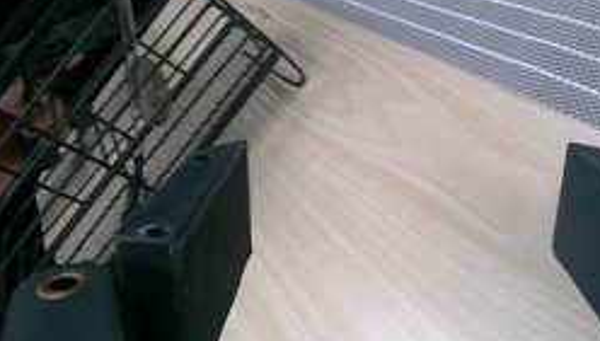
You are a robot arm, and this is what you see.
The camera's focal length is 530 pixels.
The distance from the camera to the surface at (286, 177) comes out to 0.289 m.
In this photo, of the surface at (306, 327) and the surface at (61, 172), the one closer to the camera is the surface at (306, 327).
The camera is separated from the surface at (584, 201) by 0.091 m.
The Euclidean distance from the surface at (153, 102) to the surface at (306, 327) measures 0.176 m.
